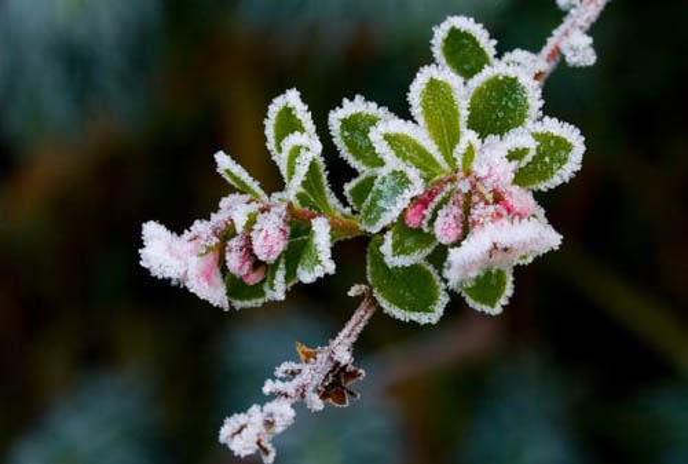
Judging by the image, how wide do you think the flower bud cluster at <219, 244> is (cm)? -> About 1 centimeter
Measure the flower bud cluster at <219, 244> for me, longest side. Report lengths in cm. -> About 2 centimeters
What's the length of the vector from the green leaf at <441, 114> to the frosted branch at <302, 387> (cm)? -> About 4 centimeters
